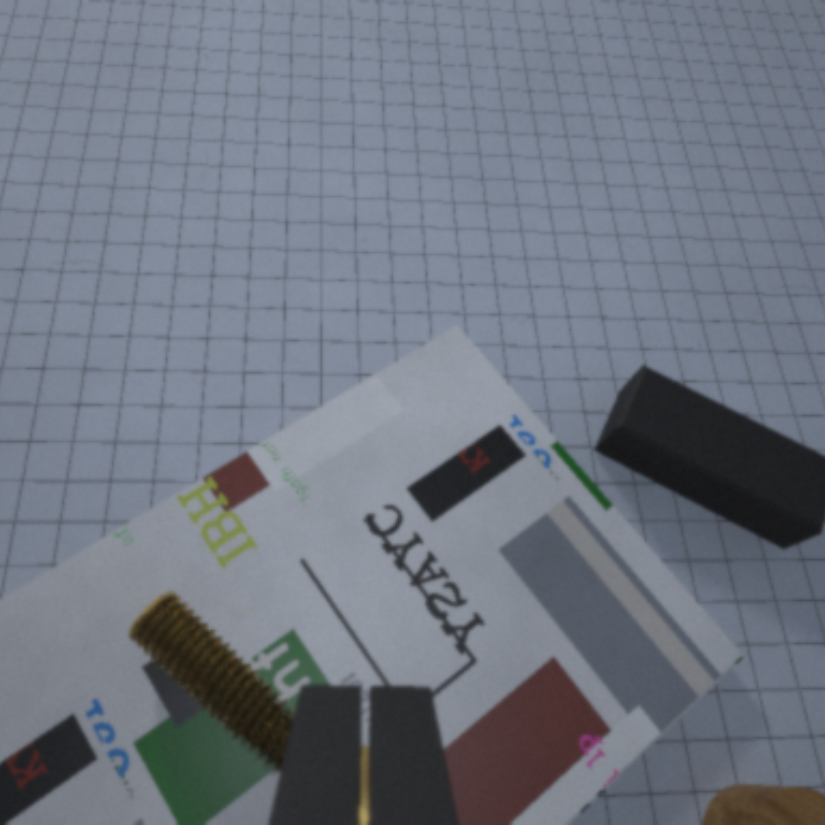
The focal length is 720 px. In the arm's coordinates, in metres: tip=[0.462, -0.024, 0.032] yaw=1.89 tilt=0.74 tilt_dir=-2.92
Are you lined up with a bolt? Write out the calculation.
Bolt: at (222, 682)
Where the gripper would land if lowered vertically: (330, 737)
Offset right in the image ~ -0.028 m
Offset up in the image ~ 0.011 m
Image right, in the arm's axes = (cos(yaw), sin(yaw)) = (cos(1.89), sin(1.89)) = (-0.314, 0.949)
Image up, in the arm's axes = (-sin(yaw), cos(yaw)) = (-0.949, -0.314)
Move = offset right * image right + offset up * image up = -0.028 * (-0.314, 0.949) + 0.011 * (-0.949, -0.314) = (-0.002, -0.030) m
Goal = tip + move = (0.462, -0.024) + (-0.002, -0.030) = (0.460, -0.054) m
Distance to move = sqrt((-0.002)**2 + (-0.030)**2) = 0.030 m
Lined up (within 0.02 m)? 0.030 >= 0.02, so no
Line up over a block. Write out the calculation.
Block: at (718, 458)
Where the gripper would land if lowered vertically: (330, 737)
Offset right in the image ~ 0.117 m
Offset up in the image ~ 0.080 m
Image right, in the arm's axes = (cos(yaw), sin(yaw)) = (cos(1.89), sin(1.89)) = (-0.314, 0.949)
Image up, in the arm's axes = (-sin(yaw), cos(yaw)) = (-0.949, -0.314)
Move = offset right * image right + offset up * image up = 0.117 * (-0.314, 0.949) + 0.080 * (-0.949, -0.314) = (-0.113, 0.086) m
Goal = tip + move = (0.462, -0.024) + (-0.113, 0.086) = (0.349, 0.062) m
Distance to move = sqrt((-0.113)**2 + 0.086**2) = 0.142 m
Lined up before moving (within 0.02 m)? 0.142 >= 0.02, so no
